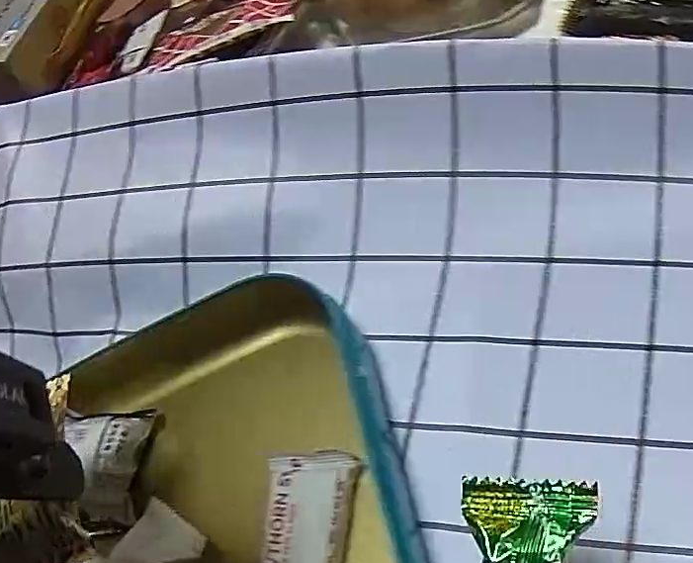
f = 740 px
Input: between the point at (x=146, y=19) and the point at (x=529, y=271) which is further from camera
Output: The point at (x=146, y=19).
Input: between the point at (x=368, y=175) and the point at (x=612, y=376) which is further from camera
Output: The point at (x=368, y=175).
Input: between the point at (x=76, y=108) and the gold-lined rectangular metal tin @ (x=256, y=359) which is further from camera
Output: The point at (x=76, y=108).
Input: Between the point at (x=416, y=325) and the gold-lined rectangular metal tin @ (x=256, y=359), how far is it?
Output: ~7.1 cm.
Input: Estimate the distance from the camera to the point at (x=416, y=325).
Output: ~28.6 cm.
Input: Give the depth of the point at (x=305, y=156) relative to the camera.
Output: ~32.7 cm.
